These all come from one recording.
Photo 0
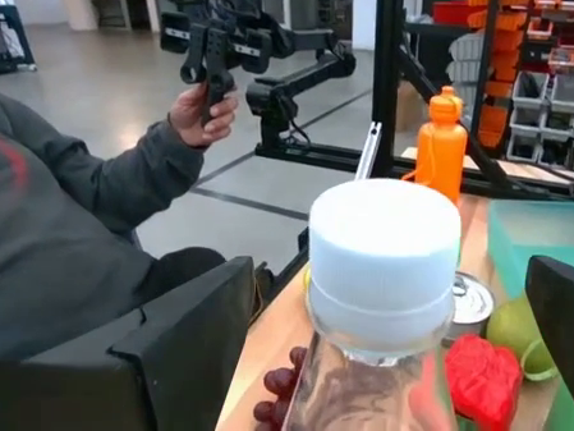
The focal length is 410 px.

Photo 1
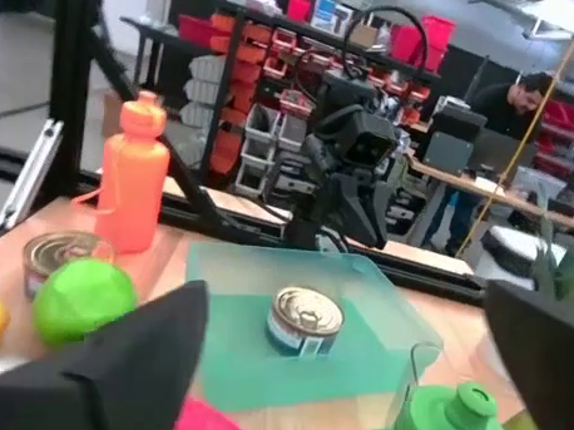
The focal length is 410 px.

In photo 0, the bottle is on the right.
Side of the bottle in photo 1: left.
